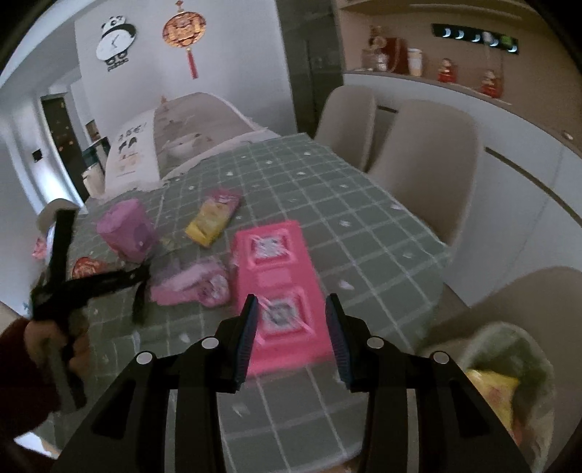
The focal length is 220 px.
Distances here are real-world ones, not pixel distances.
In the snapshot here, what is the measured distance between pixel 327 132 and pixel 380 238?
986mm

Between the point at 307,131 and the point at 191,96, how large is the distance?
4.500 feet

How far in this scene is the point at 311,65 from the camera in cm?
126.2

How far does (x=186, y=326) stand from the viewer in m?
0.234

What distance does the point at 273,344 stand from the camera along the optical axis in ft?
0.574

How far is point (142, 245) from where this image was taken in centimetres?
31.6

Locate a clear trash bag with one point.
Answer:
[509,382]

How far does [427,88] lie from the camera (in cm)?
63.7

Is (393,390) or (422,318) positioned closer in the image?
(393,390)

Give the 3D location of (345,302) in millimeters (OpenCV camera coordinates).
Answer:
(58, 62, 234)

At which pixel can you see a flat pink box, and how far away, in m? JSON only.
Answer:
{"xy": [280, 277], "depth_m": 0.224}

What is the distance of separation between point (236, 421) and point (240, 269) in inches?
6.34

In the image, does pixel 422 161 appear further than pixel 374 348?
Yes

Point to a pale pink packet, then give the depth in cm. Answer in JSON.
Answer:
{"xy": [193, 284], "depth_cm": 26.0}

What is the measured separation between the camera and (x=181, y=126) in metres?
0.680

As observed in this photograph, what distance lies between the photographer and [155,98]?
4.307 ft

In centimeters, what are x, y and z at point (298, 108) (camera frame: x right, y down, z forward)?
(6.3, -122.7, 176.2)

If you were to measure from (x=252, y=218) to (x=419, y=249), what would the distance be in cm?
25.9

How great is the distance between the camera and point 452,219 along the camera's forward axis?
2.000 feet

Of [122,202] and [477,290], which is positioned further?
[477,290]
